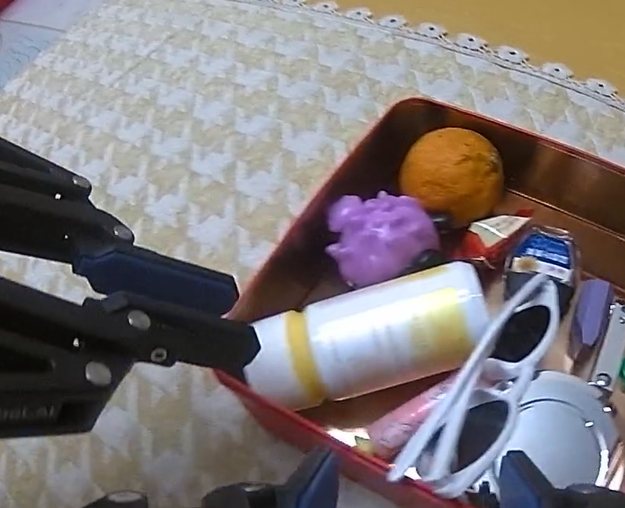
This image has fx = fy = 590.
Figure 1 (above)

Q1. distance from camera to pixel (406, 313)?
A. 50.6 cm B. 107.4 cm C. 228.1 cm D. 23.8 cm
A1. D

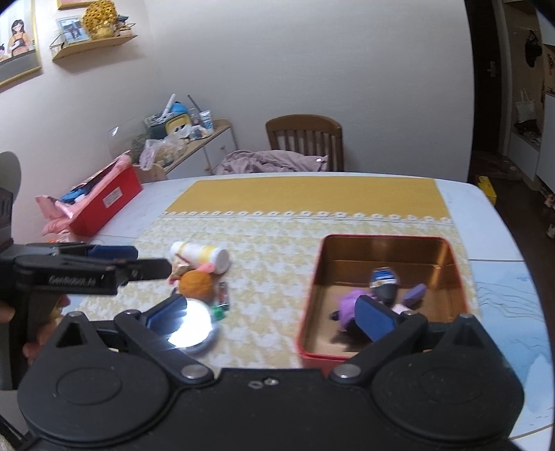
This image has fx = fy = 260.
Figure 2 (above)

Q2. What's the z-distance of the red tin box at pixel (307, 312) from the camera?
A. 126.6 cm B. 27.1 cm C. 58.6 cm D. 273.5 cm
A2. B

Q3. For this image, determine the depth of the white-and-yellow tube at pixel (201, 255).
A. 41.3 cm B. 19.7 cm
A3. A

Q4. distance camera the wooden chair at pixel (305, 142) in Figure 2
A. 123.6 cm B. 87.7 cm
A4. A

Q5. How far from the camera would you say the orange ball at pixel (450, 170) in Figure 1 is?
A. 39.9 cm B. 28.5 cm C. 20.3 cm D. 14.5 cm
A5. B

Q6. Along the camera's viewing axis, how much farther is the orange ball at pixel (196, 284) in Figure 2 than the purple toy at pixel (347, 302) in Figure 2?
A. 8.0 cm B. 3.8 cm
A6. A

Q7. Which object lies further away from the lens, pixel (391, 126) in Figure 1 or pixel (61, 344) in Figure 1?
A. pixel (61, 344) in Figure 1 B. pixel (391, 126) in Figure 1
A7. B

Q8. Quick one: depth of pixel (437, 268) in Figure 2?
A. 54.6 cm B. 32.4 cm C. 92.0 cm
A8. B

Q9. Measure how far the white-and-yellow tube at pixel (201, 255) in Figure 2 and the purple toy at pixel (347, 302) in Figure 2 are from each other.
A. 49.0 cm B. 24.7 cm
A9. B

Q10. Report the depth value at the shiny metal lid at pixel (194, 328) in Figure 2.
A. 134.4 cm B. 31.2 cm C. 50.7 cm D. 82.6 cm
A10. B

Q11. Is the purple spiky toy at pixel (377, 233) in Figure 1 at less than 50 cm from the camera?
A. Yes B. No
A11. A

